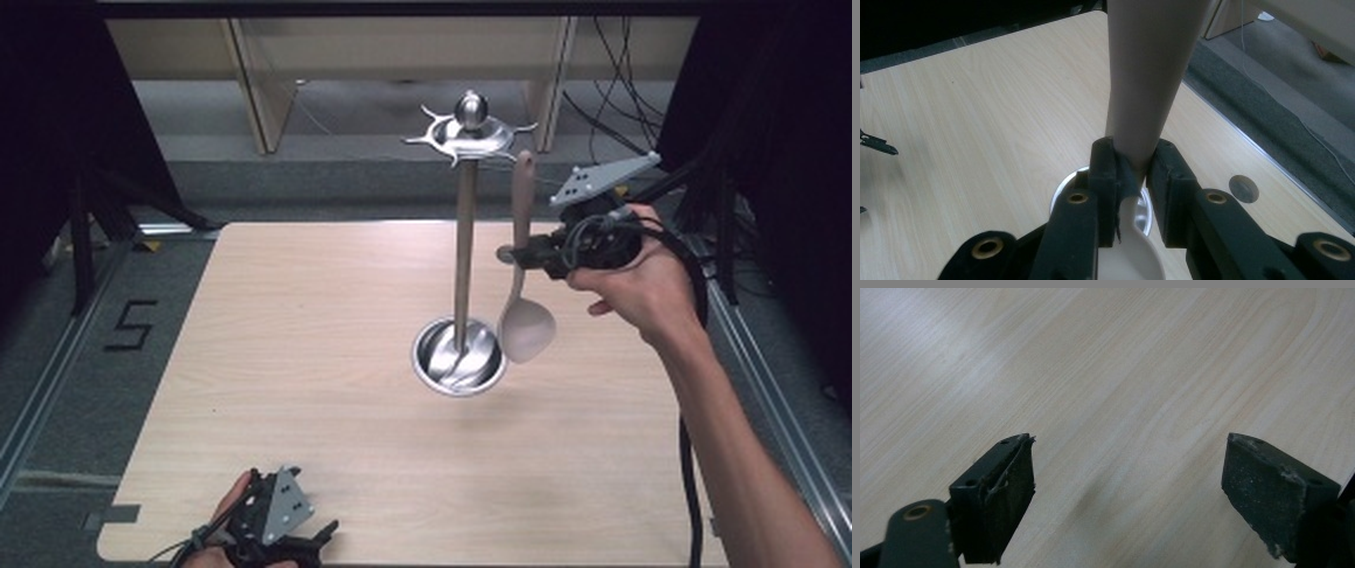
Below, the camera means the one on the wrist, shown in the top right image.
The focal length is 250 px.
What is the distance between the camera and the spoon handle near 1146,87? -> About 6.6 cm.
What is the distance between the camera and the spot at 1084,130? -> About 45.1 cm.
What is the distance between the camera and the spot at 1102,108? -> About 48.3 cm.
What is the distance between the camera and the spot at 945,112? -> About 44.3 cm.
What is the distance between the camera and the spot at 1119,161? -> About 9.4 cm.
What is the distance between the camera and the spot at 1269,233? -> About 37.9 cm.
